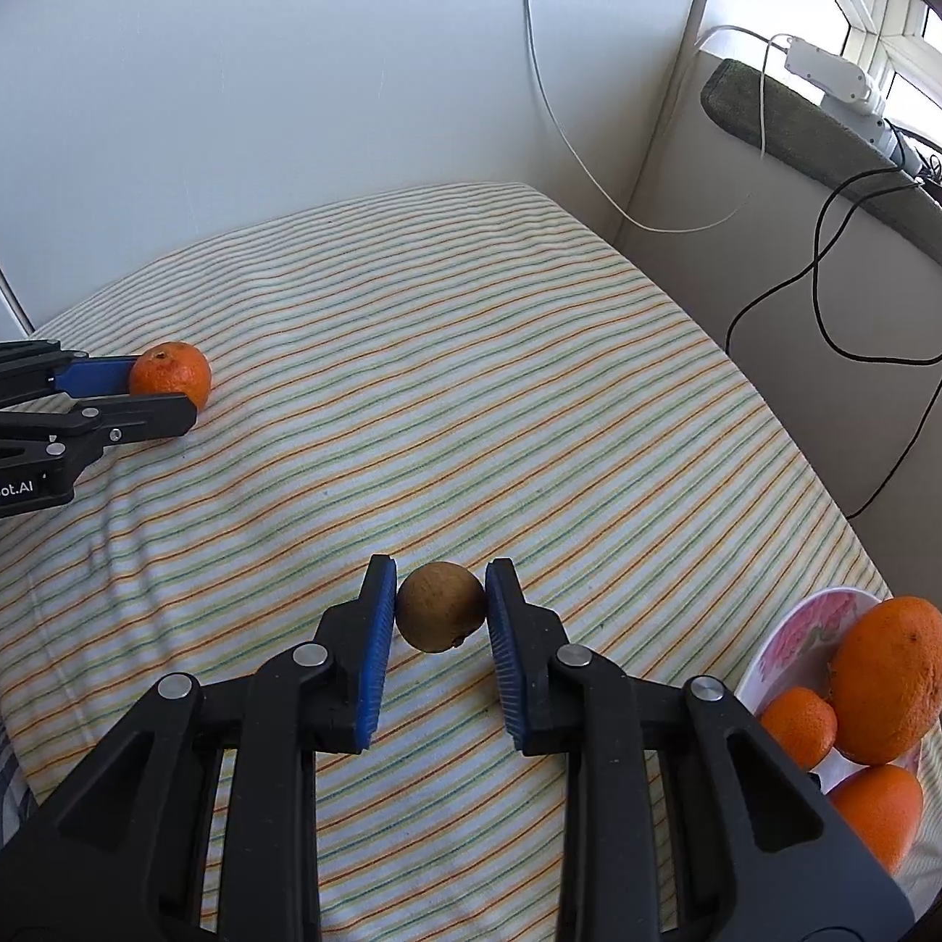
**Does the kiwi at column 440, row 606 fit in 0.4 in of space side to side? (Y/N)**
N

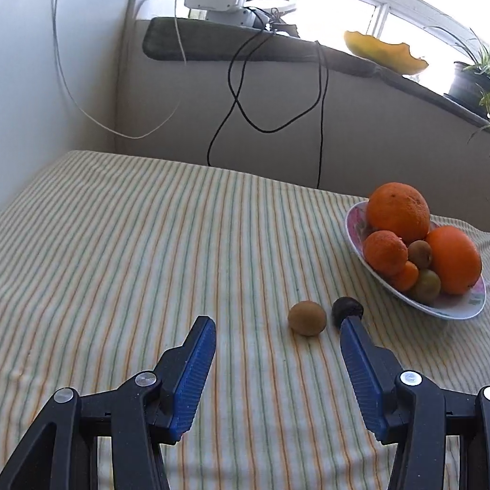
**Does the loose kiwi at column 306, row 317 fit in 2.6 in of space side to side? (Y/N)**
Y

